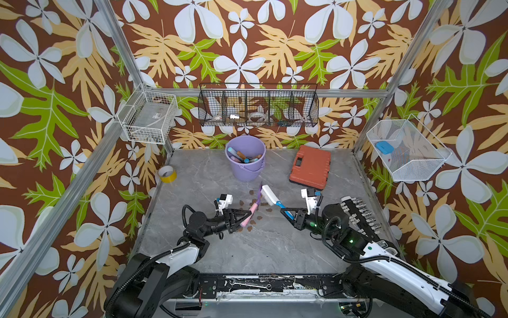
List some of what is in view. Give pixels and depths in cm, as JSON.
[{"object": "yellow tape roll", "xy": [167, 174], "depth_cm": 111.4}, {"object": "black wire basket", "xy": [231, 104], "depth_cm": 98.4}, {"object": "blue object in basket", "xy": [384, 147], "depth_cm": 86.8}, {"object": "black socket bit rack", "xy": [356, 207], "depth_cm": 96.6}, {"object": "steel combination wrench", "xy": [232, 282], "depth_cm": 77.3}, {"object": "red plastic tool case", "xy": [310, 168], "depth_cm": 106.5}]
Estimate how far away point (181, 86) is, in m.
0.935
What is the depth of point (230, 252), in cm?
84.3
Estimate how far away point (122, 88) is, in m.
0.811
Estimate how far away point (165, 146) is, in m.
1.203
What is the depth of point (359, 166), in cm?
120.1
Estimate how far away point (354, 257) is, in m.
0.561
